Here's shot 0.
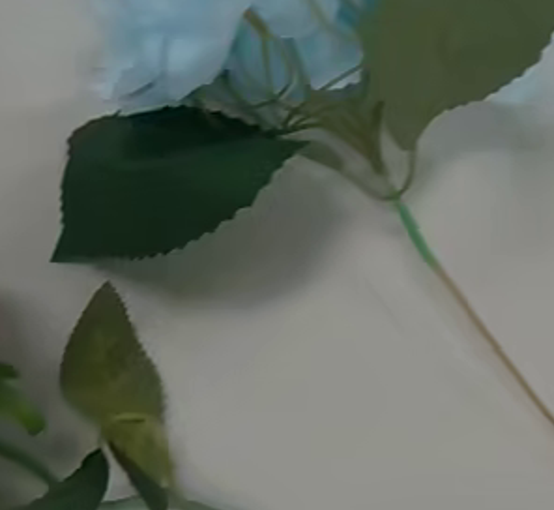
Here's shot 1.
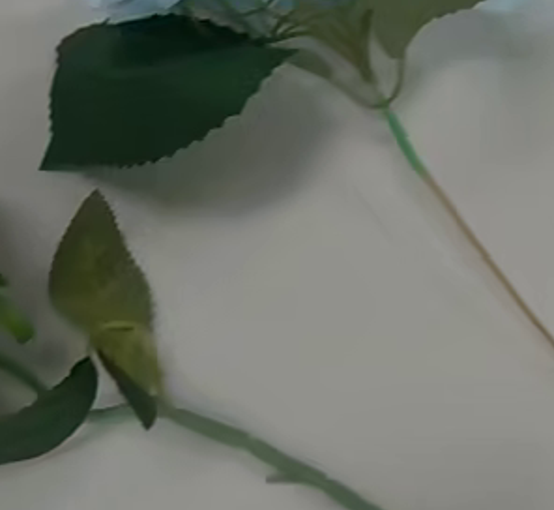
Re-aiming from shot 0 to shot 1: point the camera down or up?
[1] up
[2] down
[2]
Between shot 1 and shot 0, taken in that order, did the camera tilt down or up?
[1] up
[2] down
[1]
